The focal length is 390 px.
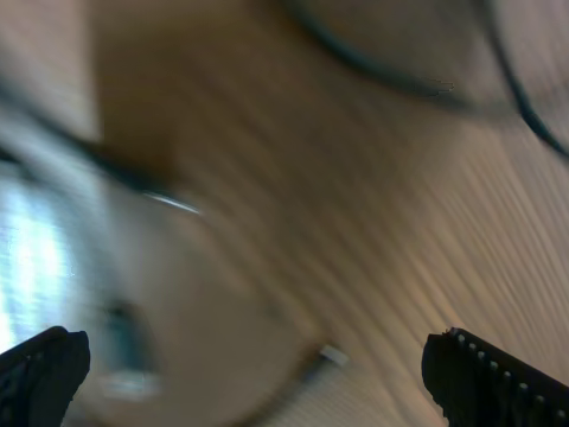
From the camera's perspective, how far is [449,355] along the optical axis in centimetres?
9.8

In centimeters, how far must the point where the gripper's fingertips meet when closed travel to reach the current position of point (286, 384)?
13.0

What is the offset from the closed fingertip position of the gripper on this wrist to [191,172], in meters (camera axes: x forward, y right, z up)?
(0.058, -0.030, 0.050)

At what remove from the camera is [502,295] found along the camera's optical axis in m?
0.25

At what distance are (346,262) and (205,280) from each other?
0.07m

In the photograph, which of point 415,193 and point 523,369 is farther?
point 415,193

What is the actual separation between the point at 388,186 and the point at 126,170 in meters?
0.12

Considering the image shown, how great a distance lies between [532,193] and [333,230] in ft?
0.41

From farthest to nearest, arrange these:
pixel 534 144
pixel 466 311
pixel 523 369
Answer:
1. pixel 466 311
2. pixel 534 144
3. pixel 523 369

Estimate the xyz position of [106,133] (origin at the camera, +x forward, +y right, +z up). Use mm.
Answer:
(137, -65, 29)

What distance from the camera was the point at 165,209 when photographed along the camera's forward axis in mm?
154

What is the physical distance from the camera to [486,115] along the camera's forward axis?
19.6 centimetres

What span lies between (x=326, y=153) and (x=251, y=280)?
0.221ft

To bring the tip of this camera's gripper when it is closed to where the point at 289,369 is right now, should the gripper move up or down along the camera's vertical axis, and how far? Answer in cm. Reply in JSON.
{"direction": "down", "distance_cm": 5.0}

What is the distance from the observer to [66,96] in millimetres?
128

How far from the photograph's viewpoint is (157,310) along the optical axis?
6.58 inches

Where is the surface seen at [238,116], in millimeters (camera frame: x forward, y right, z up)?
(152, -18, 38)

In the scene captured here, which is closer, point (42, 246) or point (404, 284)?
point (42, 246)

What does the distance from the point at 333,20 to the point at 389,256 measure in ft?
0.38

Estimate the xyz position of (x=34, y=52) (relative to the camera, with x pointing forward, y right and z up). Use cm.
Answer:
(12.1, -8.3, 5.3)

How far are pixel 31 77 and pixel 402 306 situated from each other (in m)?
0.20

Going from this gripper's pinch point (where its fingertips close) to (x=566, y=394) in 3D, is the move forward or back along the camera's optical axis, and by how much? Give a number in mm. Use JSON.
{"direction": "back", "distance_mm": 28}

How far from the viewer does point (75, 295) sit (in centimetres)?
15.1

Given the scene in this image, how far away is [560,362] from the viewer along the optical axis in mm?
297

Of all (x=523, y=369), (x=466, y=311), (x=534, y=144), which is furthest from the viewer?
(x=466, y=311)

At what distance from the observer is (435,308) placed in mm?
231
